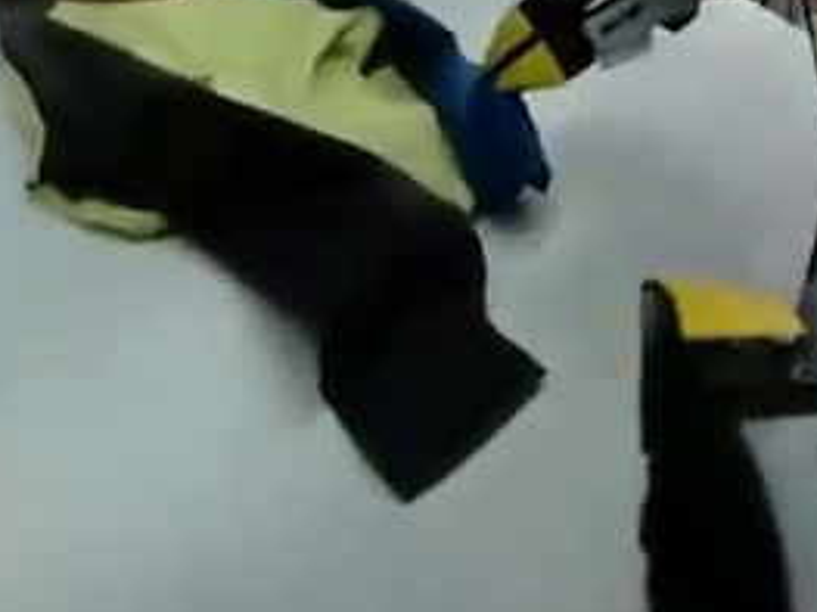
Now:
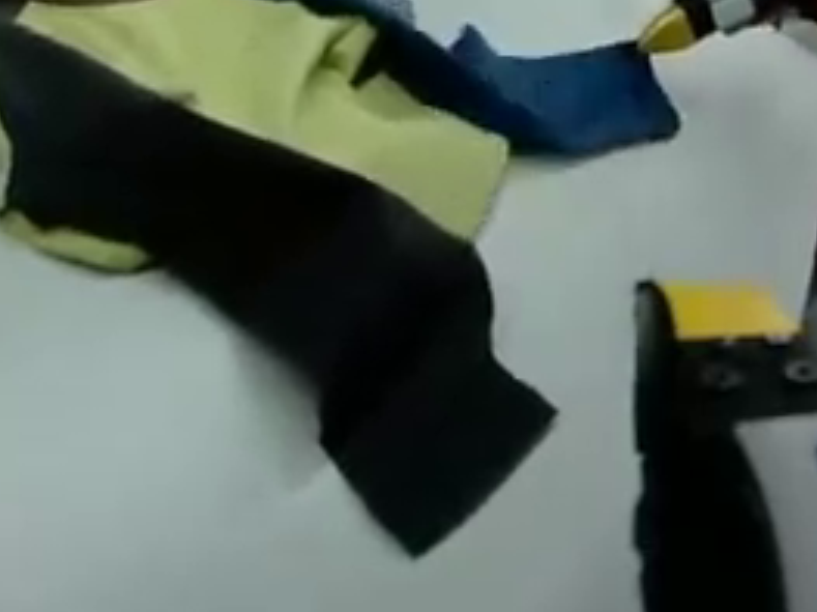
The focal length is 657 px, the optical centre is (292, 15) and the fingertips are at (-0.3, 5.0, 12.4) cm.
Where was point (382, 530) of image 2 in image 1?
[375, 476]
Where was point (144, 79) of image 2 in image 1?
[167, 65]
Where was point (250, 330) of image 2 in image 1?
[259, 291]
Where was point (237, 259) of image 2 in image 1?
[249, 227]
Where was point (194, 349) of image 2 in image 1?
[207, 308]
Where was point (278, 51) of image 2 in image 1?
[292, 41]
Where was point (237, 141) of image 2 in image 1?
[253, 118]
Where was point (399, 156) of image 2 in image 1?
[402, 134]
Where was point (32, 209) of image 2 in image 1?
[63, 182]
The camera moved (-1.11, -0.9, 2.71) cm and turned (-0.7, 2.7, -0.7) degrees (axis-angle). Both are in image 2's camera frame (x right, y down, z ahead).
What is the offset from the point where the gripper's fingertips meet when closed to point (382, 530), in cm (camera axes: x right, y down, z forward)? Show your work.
In image 1: (375, 476)
Lens distortion: too large to triangulate
Depth by eye ≈ 17.3 cm
Right of the camera ≈ 3.1 cm
Down from the camera ≈ 17.7 cm
Offset = (right, down, depth) - fingertips = (3.1, 17.7, 17.3) - (-0.3, 5.0, 12.4) = (3.4, 12.7, 4.9) cm
Would the fingertips close on that exact spot? no
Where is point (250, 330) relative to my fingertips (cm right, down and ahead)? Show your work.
In image 1: (259, 291)
Lens distortion: too large to triangulate
Depth by eye ≈ 24.1 cm
Right of the camera ≈ -1.7 cm
Down from the camera ≈ 12.6 cm
Offset = (right, down, depth) - fingertips = (-1.7, 12.6, 24.1) - (-0.3, 5.0, 12.4) = (-1.4, 7.6, 11.7) cm
Would the fingertips close on that exact spot? no
